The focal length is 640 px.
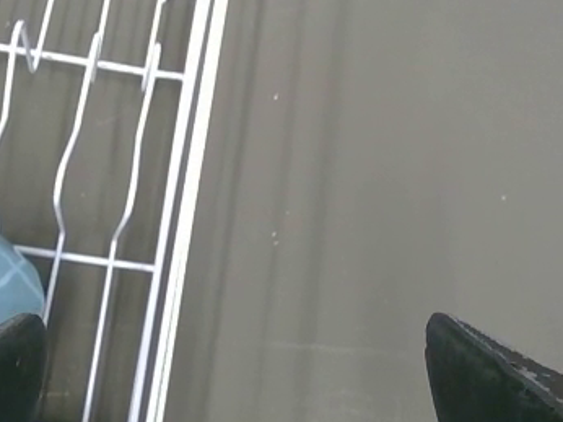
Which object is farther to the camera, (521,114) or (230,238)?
(521,114)

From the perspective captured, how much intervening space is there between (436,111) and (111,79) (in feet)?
0.641

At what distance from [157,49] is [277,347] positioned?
18.3 cm

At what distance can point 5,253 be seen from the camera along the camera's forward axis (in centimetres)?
25.0

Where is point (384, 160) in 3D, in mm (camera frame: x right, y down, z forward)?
(61, -29, 383)

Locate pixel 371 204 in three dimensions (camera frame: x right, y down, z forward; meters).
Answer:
(0.052, -0.003, 0.374)

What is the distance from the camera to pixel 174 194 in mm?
351

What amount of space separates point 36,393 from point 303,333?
22.2 centimetres

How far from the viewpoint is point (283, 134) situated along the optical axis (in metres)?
0.377

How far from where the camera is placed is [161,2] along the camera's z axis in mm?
380

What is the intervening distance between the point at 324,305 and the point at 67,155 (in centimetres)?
16.5

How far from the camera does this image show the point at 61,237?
334mm

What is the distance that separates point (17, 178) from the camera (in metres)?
0.345

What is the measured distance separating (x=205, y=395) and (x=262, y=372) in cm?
3.3

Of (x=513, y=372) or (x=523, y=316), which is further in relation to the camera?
(x=523, y=316)

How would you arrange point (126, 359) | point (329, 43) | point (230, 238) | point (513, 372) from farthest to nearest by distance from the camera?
point (329, 43)
point (230, 238)
point (126, 359)
point (513, 372)

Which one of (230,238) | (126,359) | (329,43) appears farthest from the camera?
(329,43)

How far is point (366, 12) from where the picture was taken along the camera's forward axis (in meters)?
0.407

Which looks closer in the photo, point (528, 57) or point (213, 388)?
point (213, 388)

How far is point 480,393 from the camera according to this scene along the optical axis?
116mm

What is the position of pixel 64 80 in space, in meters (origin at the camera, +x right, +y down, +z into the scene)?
(-0.125, -0.074, 0.363)

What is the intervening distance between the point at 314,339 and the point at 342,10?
0.668 feet

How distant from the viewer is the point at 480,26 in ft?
1.365
